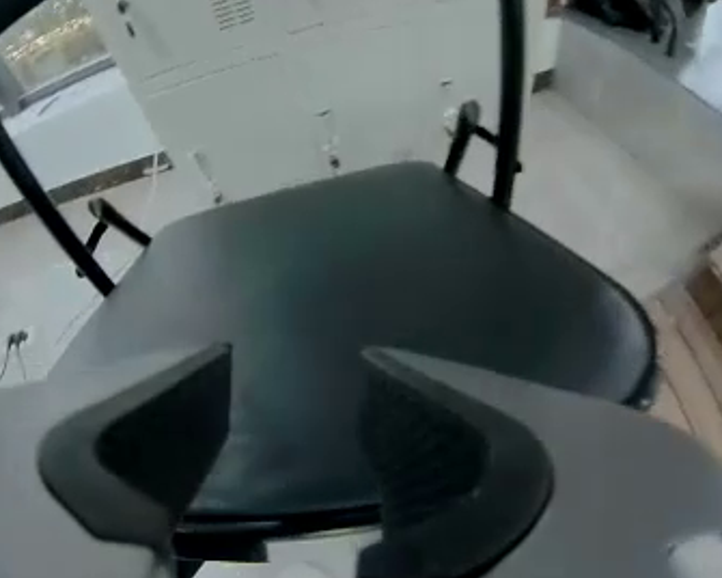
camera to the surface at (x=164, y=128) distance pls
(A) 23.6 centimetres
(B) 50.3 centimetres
B
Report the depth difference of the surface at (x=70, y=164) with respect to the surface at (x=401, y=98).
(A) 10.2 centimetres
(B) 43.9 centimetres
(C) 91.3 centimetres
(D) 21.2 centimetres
D
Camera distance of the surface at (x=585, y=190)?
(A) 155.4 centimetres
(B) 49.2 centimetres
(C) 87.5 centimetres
C
